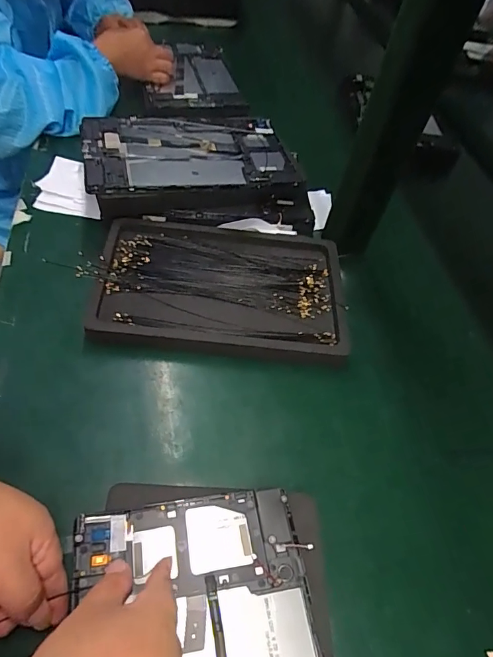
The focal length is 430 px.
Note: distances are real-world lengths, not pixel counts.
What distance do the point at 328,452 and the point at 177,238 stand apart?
27.5 cm

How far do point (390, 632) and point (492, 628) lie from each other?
0.07 m

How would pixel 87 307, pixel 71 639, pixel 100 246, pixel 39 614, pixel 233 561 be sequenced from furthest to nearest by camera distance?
pixel 100 246, pixel 87 307, pixel 233 561, pixel 39 614, pixel 71 639

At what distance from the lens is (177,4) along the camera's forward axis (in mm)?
840

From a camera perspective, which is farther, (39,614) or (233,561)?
(233,561)

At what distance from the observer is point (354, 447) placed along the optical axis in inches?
14.16

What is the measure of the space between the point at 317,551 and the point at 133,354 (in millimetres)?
222

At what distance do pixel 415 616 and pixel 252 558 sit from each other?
0.396 ft

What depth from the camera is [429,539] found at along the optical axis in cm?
32.5

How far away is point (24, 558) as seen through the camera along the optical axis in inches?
9.09

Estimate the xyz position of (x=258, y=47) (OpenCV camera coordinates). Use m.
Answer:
(0.022, -0.586, 0.913)

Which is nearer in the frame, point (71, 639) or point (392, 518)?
point (71, 639)

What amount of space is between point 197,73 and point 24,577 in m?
0.72

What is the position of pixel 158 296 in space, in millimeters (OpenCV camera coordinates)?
(-88, -31, 420)

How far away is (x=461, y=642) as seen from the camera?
0.29 m

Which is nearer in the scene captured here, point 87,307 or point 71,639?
point 71,639

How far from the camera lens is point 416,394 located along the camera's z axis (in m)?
0.41

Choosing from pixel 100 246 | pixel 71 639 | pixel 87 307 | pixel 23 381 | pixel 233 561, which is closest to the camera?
pixel 71 639

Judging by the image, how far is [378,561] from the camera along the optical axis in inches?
12.17

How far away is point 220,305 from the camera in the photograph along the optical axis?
42.7 centimetres

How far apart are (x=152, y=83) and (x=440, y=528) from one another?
0.68 metres

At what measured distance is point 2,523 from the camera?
0.23 meters

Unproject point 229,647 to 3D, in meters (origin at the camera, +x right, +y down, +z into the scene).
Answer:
(-0.011, 0.195, 0.253)
